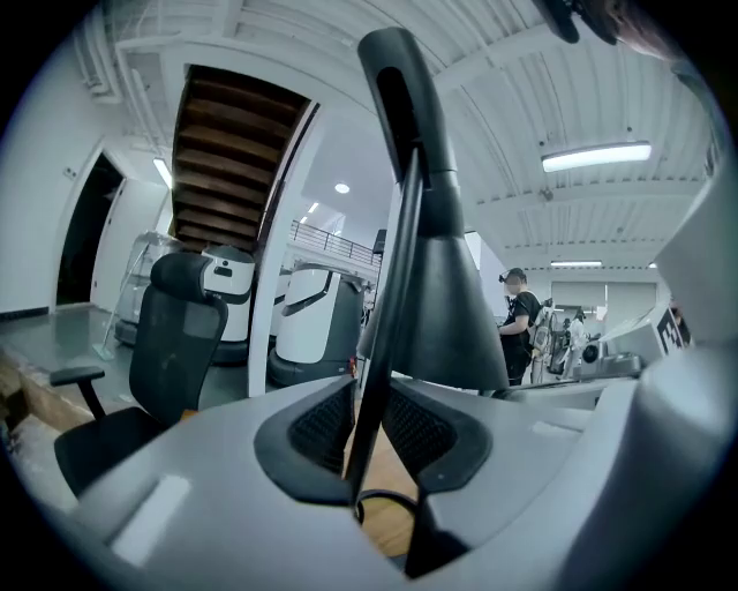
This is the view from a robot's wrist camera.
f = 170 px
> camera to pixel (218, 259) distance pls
1.23 meters
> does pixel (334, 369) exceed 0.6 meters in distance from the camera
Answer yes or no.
yes
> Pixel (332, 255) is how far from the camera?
7.53 meters
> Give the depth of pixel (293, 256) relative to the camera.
6.67 meters
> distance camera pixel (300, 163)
1.02 meters
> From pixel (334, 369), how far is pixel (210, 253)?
1.51 meters
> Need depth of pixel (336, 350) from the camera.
1.41 meters
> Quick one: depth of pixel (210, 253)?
1.21 meters
